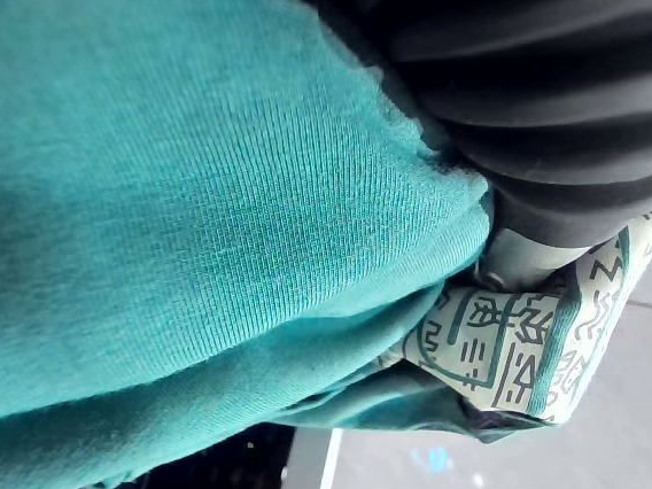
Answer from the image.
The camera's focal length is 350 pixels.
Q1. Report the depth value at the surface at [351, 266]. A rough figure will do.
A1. 60 millimetres.

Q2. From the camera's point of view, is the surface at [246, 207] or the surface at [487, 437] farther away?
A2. Farther: the surface at [487, 437]

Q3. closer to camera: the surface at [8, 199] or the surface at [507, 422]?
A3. The surface at [8, 199].

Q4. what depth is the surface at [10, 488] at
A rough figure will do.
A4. 55 millimetres from the camera.

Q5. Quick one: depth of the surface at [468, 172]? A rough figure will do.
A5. Approximately 62 millimetres.

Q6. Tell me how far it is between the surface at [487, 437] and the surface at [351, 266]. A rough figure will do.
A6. 69 millimetres or so.

